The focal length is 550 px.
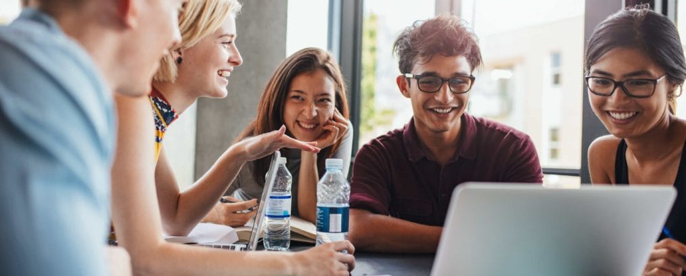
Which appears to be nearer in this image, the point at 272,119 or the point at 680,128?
the point at 680,128

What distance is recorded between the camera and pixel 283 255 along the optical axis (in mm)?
1061

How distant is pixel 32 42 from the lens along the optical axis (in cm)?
50

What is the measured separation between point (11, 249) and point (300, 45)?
11.3 ft

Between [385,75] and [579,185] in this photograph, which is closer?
[579,185]

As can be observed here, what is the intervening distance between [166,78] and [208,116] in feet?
7.54

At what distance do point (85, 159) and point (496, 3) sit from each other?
10.3ft

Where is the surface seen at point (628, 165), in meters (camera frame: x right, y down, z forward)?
(0.84, 0.08, 1.63)

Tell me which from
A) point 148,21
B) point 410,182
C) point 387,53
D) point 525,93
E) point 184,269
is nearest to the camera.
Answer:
point 148,21

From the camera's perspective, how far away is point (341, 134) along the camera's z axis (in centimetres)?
231

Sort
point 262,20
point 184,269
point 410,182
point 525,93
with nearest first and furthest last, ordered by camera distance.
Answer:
1. point 184,269
2. point 410,182
3. point 262,20
4. point 525,93

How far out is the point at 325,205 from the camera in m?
1.41

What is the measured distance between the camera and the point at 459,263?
87cm

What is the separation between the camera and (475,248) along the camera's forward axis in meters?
0.87

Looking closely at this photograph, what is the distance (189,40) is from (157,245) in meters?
0.61

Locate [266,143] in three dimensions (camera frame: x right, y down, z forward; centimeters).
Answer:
(-22, 2, 156)

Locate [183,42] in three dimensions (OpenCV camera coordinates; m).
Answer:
(-0.41, -0.25, 1.42)

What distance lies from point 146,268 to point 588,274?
79cm

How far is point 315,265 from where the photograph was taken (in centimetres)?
108

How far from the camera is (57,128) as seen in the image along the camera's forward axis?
1.52 ft

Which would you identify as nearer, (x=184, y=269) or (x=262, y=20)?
(x=184, y=269)

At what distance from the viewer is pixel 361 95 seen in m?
3.66

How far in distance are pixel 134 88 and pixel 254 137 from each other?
0.96 meters
